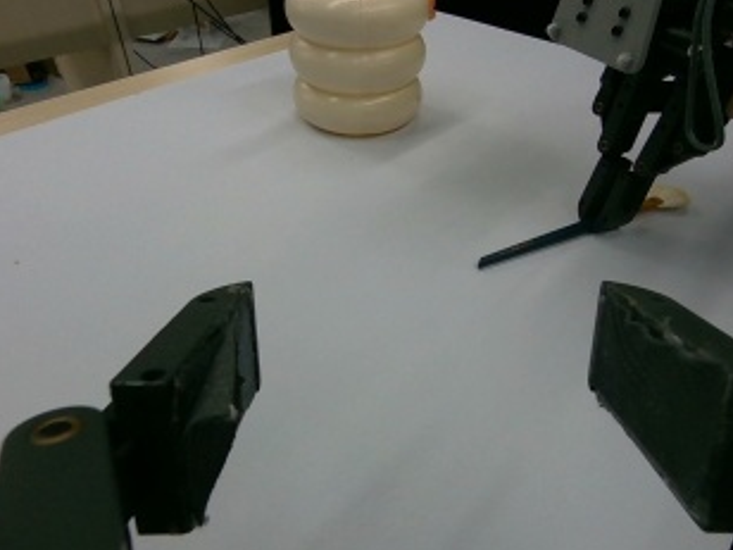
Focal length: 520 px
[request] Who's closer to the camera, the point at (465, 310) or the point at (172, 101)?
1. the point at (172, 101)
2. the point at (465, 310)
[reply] 2
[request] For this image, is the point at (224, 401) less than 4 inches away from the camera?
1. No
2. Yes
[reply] 2
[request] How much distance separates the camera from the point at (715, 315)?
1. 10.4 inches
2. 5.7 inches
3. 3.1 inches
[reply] 1
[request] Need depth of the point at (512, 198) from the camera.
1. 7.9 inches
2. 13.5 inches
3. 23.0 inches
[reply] 2
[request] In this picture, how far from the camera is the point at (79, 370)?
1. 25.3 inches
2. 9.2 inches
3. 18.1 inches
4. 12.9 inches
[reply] 2
